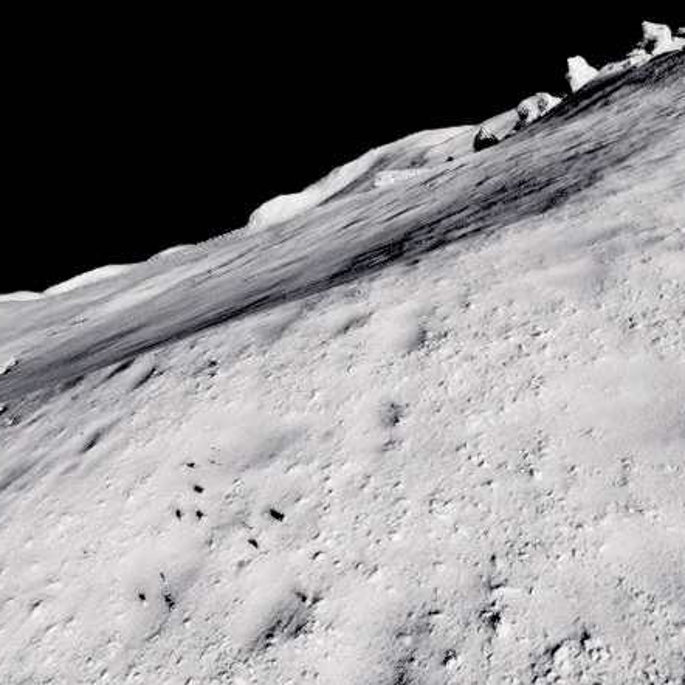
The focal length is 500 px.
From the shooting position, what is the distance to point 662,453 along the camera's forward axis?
3.85 metres

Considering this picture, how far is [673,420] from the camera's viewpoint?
410cm

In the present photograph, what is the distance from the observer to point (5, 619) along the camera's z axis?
420 centimetres

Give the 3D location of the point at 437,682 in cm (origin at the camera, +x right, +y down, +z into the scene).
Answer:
(58, 208, 284)

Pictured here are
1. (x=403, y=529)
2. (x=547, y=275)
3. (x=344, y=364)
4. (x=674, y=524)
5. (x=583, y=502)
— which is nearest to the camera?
(x=674, y=524)

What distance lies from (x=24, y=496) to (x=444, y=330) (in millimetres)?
5745

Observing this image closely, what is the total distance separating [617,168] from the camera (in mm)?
11534

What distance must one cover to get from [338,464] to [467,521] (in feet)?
4.74

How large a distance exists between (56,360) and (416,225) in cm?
1128

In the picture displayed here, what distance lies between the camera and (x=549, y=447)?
4.24 m

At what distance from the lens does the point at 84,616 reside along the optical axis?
403 cm

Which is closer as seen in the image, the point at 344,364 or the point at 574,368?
the point at 574,368

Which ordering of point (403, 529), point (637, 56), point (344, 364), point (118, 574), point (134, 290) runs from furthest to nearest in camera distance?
1. point (637, 56)
2. point (134, 290)
3. point (344, 364)
4. point (118, 574)
5. point (403, 529)

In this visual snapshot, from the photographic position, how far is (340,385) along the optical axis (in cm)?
590

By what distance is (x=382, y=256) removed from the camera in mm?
11379

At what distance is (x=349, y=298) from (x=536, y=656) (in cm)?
576

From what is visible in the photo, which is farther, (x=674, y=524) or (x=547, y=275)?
(x=547, y=275)

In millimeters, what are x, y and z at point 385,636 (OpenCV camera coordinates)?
(289, 2003, 3188)

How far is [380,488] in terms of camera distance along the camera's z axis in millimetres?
4398

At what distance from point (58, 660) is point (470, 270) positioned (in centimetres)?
690

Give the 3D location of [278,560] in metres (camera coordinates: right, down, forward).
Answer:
(-0.55, 1.87, 4.03)

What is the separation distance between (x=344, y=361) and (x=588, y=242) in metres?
4.01

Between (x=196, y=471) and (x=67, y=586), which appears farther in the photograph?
(x=196, y=471)
